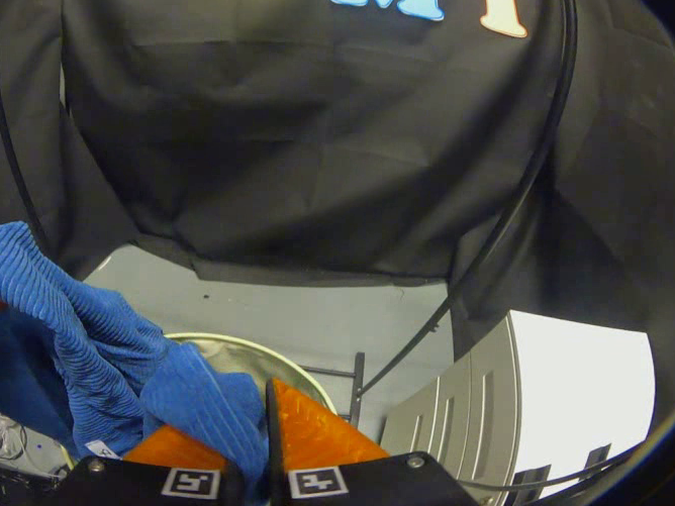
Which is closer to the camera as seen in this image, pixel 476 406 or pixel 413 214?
pixel 476 406

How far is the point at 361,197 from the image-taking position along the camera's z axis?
3.143 ft

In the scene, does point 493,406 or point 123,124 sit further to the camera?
point 123,124

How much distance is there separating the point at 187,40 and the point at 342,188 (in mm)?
662

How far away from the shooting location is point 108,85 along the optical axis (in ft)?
2.15

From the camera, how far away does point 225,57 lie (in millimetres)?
675

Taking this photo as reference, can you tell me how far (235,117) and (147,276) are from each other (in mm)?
709

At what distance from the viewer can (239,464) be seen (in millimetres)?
77

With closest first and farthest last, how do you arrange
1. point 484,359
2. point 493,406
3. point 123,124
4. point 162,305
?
point 493,406 → point 484,359 → point 123,124 → point 162,305

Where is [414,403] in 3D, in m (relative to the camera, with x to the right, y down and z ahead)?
(0.196, 0.381, 0.651)

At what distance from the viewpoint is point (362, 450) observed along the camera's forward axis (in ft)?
0.28

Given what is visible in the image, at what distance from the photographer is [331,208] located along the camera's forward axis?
971 mm

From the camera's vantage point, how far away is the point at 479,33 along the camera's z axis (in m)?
0.68

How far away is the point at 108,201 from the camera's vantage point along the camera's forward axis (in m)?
0.91

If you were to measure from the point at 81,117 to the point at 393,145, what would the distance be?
991 millimetres

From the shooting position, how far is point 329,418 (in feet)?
0.35

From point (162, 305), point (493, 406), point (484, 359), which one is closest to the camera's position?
point (493, 406)

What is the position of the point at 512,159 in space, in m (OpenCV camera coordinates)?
(0.621, -0.338, 0.946)

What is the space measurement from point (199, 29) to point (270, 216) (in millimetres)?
674

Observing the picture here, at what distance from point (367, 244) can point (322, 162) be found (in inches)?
14.20

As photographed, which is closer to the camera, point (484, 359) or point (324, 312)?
point (484, 359)

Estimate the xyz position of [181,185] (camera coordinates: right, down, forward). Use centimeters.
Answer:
(-47.8, -24.1, 90.0)

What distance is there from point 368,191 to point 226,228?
18.42 inches
